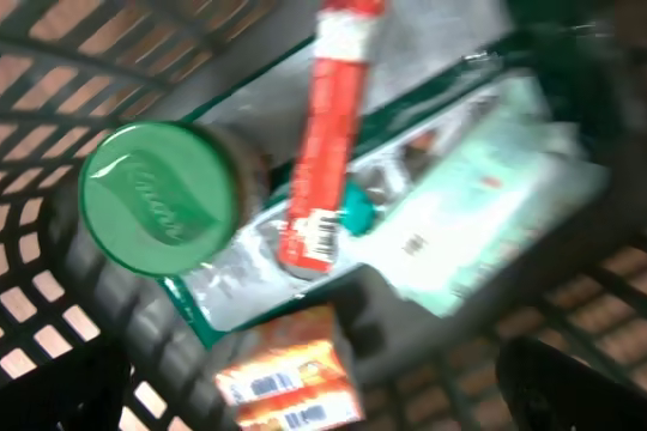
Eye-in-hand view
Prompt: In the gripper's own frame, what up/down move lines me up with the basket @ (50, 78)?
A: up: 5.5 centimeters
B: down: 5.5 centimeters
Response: A

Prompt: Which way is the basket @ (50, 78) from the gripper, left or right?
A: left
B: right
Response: A

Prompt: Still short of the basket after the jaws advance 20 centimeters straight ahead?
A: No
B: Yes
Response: A

